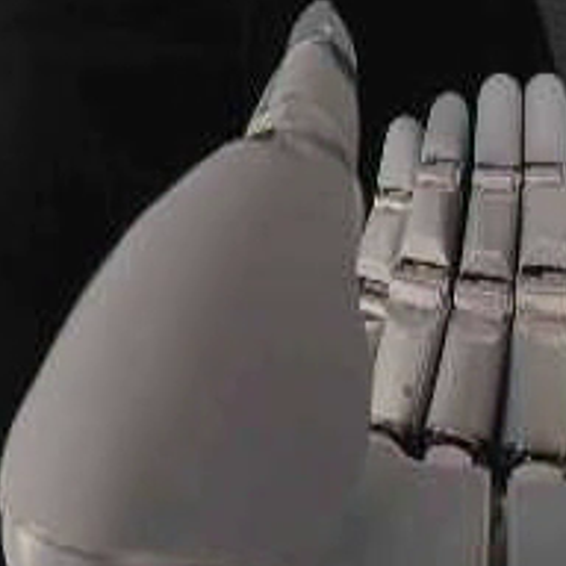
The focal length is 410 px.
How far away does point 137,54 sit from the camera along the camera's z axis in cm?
76.2

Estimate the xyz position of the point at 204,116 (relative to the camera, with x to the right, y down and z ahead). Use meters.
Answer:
(-0.146, -0.245, 0.703)

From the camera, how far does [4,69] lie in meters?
0.85

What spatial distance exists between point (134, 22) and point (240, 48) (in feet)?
0.94

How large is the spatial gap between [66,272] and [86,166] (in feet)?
0.59

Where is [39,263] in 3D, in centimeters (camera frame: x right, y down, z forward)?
(-50.3, -1.6, 74.0)

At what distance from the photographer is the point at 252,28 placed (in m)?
0.71

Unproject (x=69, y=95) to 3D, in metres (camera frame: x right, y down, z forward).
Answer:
(-0.492, -0.327, 0.787)

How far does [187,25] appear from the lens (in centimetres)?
74.3

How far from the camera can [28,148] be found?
791 mm

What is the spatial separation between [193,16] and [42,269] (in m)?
0.53

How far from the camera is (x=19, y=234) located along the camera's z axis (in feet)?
2.50

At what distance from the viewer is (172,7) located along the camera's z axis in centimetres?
75.9

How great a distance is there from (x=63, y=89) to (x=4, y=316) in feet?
1.42

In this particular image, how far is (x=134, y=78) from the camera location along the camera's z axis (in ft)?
2.48

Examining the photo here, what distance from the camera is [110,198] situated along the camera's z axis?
0.73 m
